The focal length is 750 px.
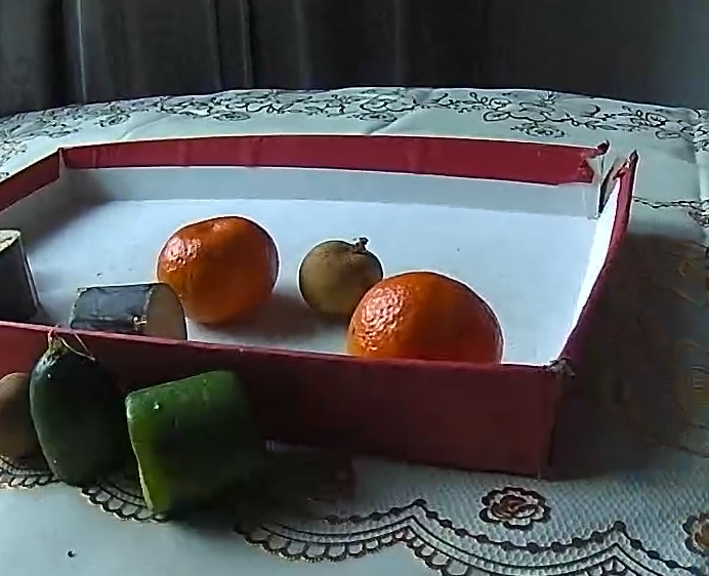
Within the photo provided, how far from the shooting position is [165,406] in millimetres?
189

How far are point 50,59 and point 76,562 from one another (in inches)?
30.14

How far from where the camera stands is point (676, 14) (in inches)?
40.51

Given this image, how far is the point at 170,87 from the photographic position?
92.4cm

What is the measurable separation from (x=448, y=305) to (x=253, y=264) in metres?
0.10

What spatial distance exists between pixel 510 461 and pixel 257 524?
0.223 feet

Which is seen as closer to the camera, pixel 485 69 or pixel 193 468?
pixel 193 468

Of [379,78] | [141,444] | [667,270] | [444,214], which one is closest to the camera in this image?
[141,444]

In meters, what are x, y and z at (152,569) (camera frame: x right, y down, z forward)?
(-0.053, 0.067, 0.179)

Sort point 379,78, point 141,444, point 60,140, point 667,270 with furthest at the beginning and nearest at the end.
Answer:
point 379,78
point 60,140
point 667,270
point 141,444

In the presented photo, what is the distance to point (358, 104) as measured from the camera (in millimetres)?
590

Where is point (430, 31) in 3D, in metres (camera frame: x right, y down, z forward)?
(0.115, -0.446, 1.274)

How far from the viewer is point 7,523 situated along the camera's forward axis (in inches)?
7.81

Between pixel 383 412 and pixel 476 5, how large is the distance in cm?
121.6

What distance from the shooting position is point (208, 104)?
650 millimetres

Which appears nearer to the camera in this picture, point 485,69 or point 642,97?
point 642,97

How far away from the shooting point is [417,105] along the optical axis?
576 mm

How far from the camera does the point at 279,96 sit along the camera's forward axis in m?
0.65

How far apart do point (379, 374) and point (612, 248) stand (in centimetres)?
10.1

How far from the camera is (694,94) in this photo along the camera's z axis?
3.451ft

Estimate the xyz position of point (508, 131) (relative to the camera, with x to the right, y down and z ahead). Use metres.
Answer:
(0.098, -0.105, 0.496)

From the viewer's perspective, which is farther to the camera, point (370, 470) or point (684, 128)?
point (684, 128)

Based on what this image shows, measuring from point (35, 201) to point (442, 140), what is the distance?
230mm
